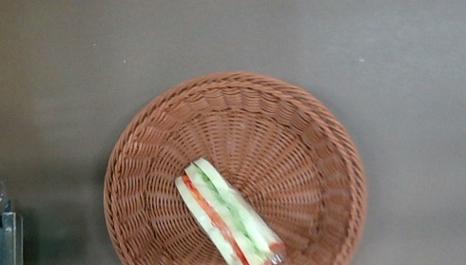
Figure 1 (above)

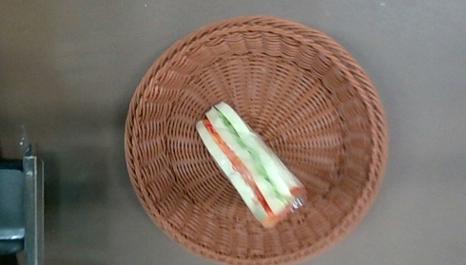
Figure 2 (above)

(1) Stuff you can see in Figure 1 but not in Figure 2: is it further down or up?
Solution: up
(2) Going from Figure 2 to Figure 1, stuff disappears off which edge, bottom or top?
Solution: bottom
